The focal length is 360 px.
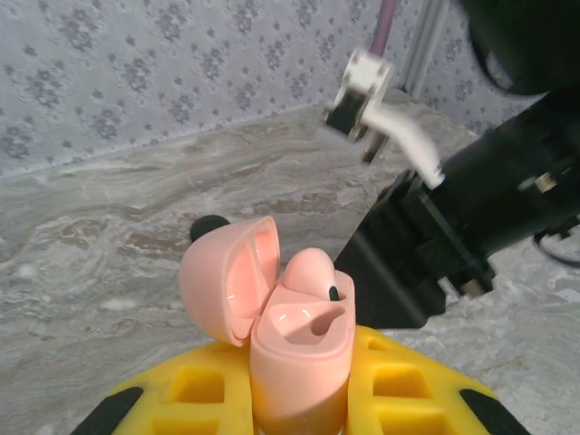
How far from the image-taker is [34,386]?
29.0 centimetres

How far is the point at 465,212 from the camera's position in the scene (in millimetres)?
168

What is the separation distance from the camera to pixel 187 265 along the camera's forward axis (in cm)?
7.3

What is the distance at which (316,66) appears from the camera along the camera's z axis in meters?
0.68

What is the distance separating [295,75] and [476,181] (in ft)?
1.84

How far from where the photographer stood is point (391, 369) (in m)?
0.07

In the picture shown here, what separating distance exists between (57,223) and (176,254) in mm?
152

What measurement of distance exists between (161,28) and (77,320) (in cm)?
38.3

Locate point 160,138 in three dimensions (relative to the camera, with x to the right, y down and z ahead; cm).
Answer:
(-20.7, -12.9, 57.5)

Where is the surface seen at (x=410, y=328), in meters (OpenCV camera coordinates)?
(0.061, 0.056, 0.177)

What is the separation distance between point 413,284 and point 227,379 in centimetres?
13.2

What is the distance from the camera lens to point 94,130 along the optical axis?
50.4 cm

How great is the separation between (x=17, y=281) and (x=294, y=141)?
0.42 meters

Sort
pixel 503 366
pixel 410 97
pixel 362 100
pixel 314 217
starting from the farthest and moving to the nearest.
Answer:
1. pixel 410 97
2. pixel 314 217
3. pixel 503 366
4. pixel 362 100

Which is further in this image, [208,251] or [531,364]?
[531,364]

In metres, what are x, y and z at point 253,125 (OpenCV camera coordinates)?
(-0.062, -0.163, 0.629)

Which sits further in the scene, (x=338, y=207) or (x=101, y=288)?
(x=338, y=207)

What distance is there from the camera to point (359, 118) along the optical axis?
17.5 centimetres

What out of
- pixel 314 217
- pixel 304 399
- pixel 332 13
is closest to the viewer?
pixel 304 399

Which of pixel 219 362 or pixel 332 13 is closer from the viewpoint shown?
pixel 219 362

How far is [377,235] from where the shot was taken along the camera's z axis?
0.570 ft

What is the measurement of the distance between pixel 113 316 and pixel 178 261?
0.282 feet

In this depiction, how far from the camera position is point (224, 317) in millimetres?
67
